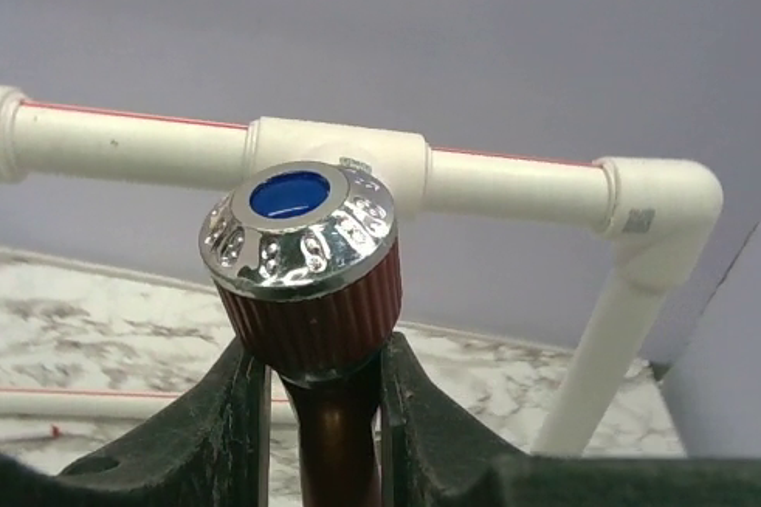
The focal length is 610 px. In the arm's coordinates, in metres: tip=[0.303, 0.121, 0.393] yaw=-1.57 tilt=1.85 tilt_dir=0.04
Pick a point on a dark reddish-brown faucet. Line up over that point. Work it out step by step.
Dark reddish-brown faucet: at (313, 304)
Where the gripper would land: (325, 349)
Gap right in the picture ≈ -0.004 m
Gap up in the picture ≈ -0.026 m, after correcting for the viewing angle (in raw pixels, the point is above the landing spot)
Picture right, in the arm's axes = (cos(yaw), sin(yaw)) = (cos(-1.57), sin(-1.57)) = (0.001, -1.000)
Picture up, in the arm's axes = (-sin(yaw), cos(yaw)) = (1.000, 0.001)
Move = gap right × picture right + gap up × picture up = -0.004 × (0.001, -1.000) + (-0.026) × (1.000, 0.001) = (-0.026, 0.004) m
New position = tip + move = (0.303, 0.121) + (-0.026, 0.004) = (0.277, 0.125) m
Length of the move = √((-0.026)² + 0.004²) = 0.026 m
Lined up to begin with (within 0.02 m)? 0.026 ≥ 0.02, so no
